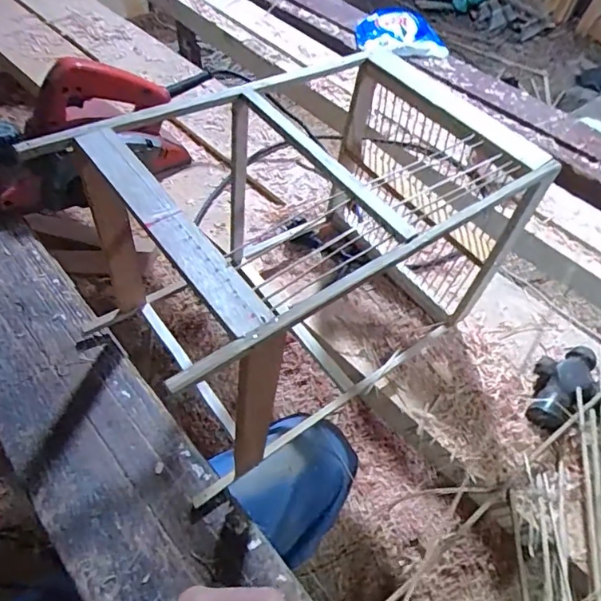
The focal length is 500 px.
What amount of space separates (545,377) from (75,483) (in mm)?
465

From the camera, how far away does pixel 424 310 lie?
584 millimetres

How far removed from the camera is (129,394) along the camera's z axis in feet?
1.572

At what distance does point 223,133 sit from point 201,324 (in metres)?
0.370

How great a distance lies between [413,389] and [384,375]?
3.7cm

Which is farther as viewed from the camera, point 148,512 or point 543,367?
point 543,367

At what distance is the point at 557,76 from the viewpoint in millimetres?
2381

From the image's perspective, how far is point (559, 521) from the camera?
448 mm

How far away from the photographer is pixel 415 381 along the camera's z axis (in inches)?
21.09

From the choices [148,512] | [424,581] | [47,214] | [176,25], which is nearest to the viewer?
[148,512]

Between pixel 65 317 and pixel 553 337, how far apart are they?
21.24 inches

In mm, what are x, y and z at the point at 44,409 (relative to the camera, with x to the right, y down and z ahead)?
(-234, 99, 461)

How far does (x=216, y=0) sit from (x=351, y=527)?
3.445ft

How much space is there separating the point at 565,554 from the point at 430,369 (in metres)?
0.203

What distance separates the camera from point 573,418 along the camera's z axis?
487mm

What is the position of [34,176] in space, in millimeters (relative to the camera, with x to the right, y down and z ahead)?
(-315, -147, 599)

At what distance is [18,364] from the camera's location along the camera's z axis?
0.486 m

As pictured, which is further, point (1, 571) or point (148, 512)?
point (1, 571)

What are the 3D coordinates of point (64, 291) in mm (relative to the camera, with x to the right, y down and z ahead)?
(-257, -10, 549)

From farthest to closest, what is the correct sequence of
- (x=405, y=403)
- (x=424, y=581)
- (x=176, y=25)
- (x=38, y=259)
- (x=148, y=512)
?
(x=176, y=25) → (x=424, y=581) → (x=38, y=259) → (x=405, y=403) → (x=148, y=512)

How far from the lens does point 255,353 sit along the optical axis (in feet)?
0.914

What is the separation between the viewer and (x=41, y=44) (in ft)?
2.872

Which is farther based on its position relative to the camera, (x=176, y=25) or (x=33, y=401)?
(x=176, y=25)
